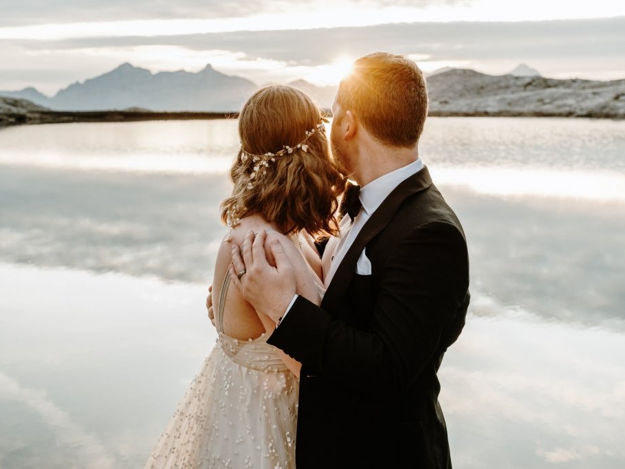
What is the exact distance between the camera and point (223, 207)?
2.04 metres

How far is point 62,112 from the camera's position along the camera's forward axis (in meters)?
33.8

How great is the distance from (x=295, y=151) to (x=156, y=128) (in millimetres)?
26685

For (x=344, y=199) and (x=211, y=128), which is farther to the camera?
(x=211, y=128)

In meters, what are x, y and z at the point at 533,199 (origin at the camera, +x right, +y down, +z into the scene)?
(3.39, -0.54, 9.73)

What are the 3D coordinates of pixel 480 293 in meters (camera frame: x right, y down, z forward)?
(1.42, 0.50, 5.36)

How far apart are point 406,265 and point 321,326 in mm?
266

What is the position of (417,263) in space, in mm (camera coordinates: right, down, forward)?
(263, 73, 1587)

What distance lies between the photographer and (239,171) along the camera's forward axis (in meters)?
2.03

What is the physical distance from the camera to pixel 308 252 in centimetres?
213

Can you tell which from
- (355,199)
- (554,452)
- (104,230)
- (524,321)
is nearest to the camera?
(355,199)

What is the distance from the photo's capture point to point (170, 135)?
73.8 ft

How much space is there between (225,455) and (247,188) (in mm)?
917

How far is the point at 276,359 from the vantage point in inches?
81.7

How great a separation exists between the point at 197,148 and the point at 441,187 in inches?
350

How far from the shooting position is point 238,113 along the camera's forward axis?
2.05 meters

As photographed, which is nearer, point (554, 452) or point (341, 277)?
point (341, 277)

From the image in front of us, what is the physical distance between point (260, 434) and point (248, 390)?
15 centimetres

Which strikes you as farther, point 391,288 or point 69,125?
point 69,125

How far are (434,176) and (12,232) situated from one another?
7.38m

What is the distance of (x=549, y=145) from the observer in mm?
17622

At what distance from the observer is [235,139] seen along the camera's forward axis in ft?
66.5

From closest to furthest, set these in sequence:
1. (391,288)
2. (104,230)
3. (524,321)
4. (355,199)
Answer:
1. (391,288)
2. (355,199)
3. (524,321)
4. (104,230)
